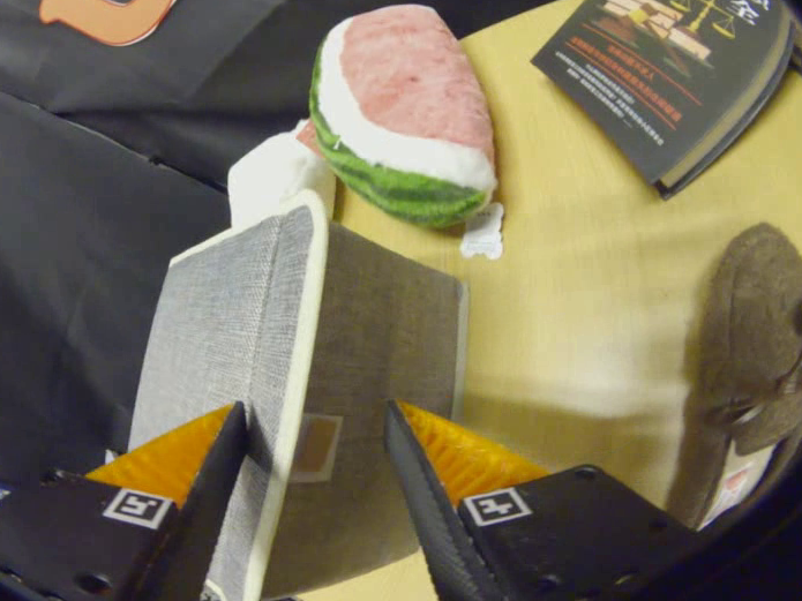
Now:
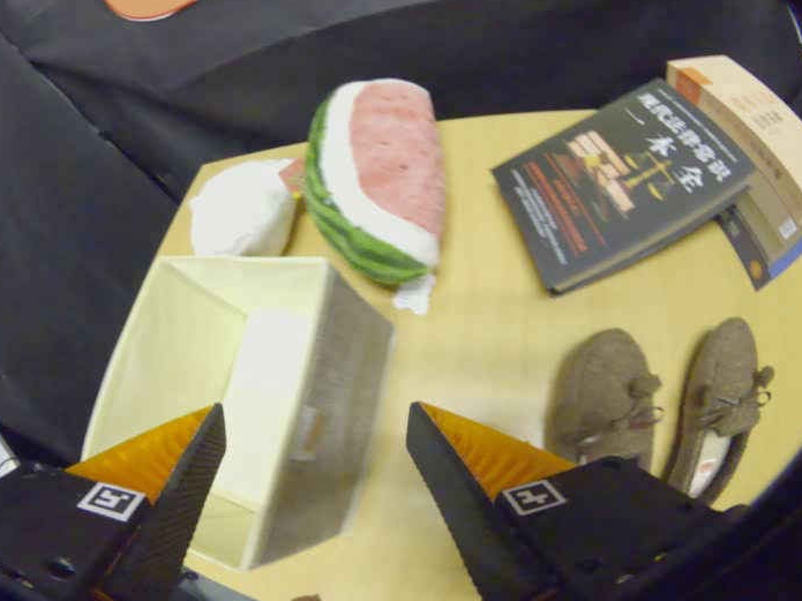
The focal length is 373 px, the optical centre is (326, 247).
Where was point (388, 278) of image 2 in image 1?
[434, 219]
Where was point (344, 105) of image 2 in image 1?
[335, 42]
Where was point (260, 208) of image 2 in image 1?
[288, 180]
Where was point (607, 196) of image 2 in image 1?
[676, 47]
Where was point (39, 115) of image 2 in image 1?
[83, 158]
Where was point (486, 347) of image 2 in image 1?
[593, 289]
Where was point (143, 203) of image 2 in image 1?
[217, 215]
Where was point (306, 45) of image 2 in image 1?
[295, 9]
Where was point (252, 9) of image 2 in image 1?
out of view
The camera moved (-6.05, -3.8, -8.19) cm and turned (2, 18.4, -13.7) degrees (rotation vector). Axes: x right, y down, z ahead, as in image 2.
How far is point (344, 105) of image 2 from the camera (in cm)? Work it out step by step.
Match in image 1: (335, 42)
Lens distortion: too large to triangulate
Depth ≈ 40.4 cm
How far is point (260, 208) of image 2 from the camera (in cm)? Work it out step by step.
Match in image 1: (288, 180)
Lens distortion: too large to triangulate
Depth ≈ 44.8 cm
